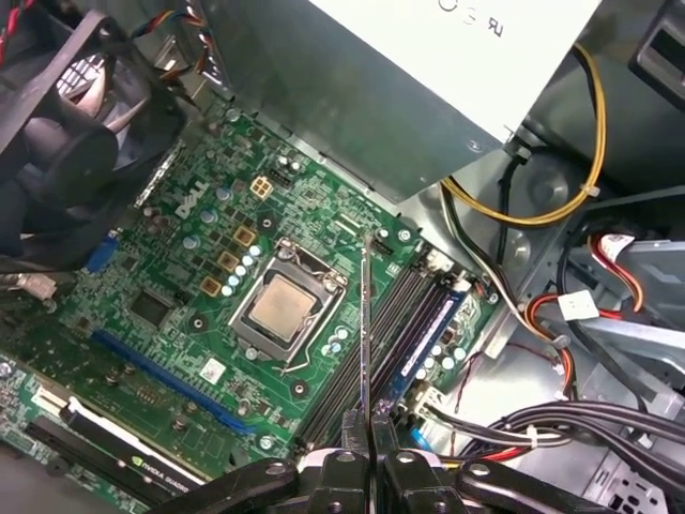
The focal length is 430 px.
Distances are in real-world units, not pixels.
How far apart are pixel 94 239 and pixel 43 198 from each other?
0.164 feet

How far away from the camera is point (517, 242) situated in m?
0.293

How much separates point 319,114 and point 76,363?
0.173m

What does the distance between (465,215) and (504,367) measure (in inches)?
4.33

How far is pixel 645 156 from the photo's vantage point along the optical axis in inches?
9.58

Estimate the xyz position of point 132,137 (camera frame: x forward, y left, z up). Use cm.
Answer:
(19.7, 9.8, 5.9)

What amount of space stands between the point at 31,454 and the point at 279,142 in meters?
0.240

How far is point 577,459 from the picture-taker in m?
0.306

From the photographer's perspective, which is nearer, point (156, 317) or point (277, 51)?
point (277, 51)

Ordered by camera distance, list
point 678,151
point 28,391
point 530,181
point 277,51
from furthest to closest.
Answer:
1. point 530,181
2. point 28,391
3. point 678,151
4. point 277,51

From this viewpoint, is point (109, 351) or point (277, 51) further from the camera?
point (109, 351)

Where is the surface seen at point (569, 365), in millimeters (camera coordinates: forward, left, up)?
(253, -137, -62)

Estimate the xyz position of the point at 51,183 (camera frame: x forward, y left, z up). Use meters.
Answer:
(0.149, 0.103, 0.028)

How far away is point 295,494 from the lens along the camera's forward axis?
0.096m

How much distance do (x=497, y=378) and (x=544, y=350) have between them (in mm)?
39

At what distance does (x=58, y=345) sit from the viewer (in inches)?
8.33

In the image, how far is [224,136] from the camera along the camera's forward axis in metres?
0.263

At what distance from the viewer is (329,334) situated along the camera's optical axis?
26.9 centimetres

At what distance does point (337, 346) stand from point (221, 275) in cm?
8.4

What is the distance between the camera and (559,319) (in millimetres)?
242

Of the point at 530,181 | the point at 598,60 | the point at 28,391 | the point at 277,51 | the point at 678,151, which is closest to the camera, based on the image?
the point at 277,51

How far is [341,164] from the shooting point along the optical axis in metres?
0.273

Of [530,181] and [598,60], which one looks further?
[530,181]
